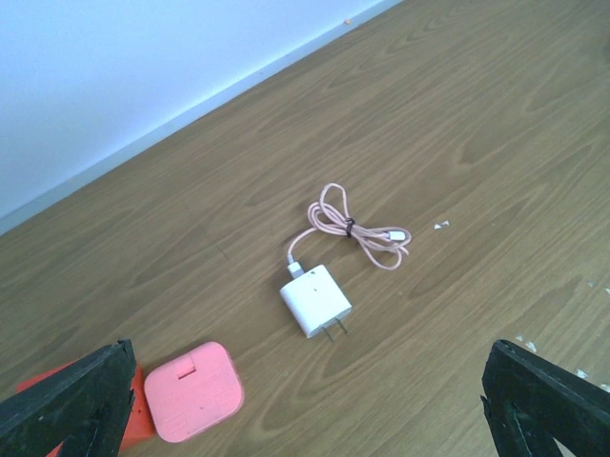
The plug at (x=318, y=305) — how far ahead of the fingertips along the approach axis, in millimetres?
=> 166 millimetres.
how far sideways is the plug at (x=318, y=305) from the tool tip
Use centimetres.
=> 1.1 centimetres to the right.
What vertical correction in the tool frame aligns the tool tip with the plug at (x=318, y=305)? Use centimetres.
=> 10.3 centimetres down.
